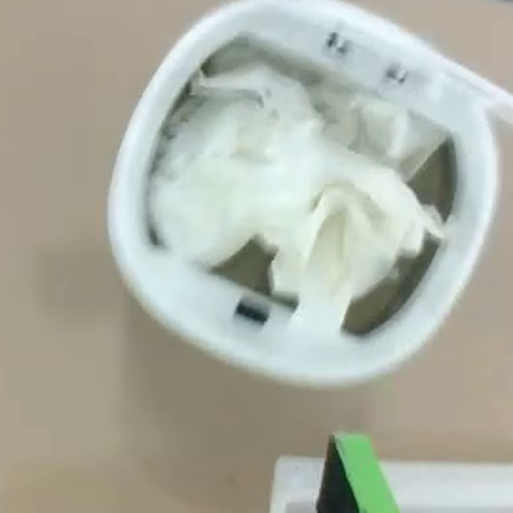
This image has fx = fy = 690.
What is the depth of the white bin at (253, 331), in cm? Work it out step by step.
True size ≈ 13.3 cm
Opposite edges: (145, 93), (463, 286)
Apparent size = √((463 - 145)² + (286 - 93)²) = 372 px
Distance = focal length × true size / apparent size = 690 × 13.3 / 372 = 24.7 cm
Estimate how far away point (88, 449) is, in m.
0.390
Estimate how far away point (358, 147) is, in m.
0.238
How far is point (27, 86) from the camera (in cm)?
35.7
